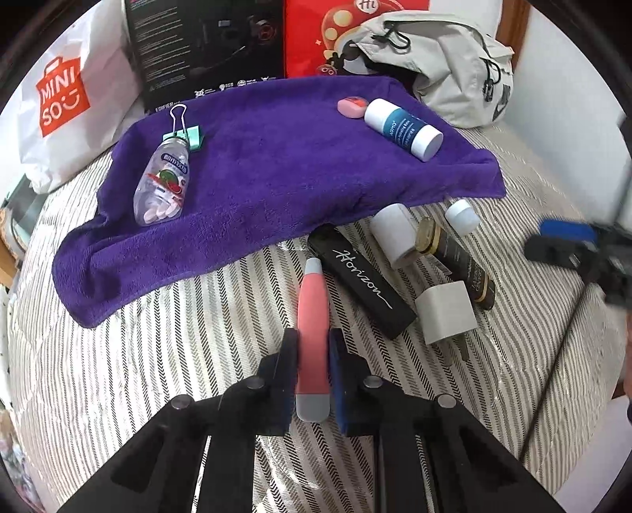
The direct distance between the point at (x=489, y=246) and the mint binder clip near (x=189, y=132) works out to 29.5 centimeters.
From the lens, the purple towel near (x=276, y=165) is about 18.5 centimeters away.
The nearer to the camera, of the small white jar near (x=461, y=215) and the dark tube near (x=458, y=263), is the dark tube.
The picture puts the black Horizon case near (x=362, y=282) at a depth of 13.3 centimeters.
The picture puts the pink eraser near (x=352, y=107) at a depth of 21.9 centimeters.
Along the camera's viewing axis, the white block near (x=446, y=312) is 11.2 centimeters out.
